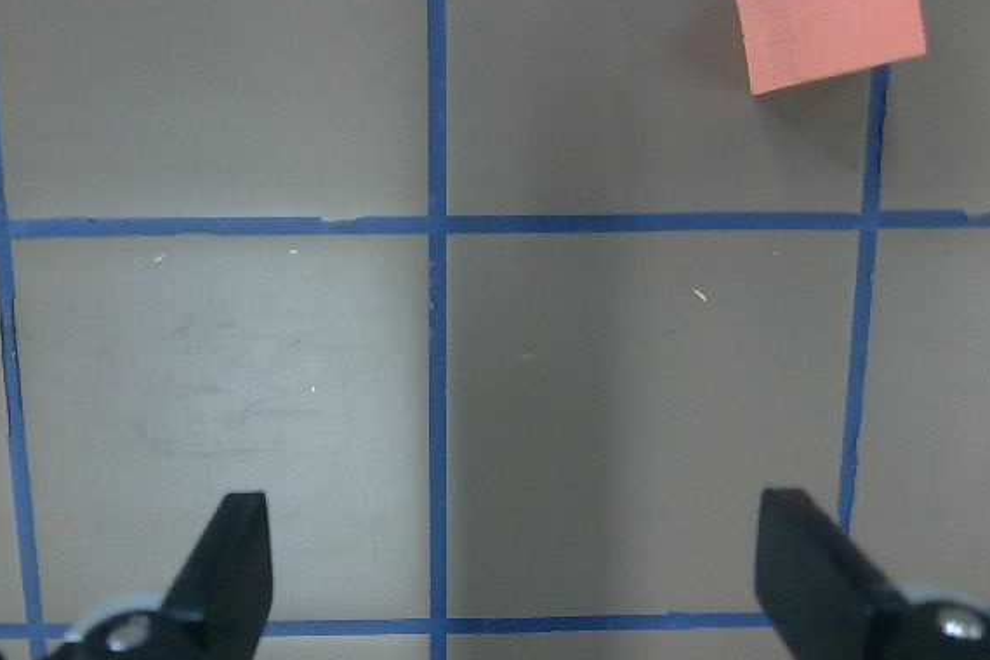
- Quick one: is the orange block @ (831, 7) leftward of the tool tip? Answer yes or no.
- no
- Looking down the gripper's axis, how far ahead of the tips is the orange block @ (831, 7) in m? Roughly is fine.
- 0.25 m
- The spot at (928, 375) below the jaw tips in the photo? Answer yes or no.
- no
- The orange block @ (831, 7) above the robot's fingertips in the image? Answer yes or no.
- yes
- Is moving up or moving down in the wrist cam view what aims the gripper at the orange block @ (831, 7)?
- up
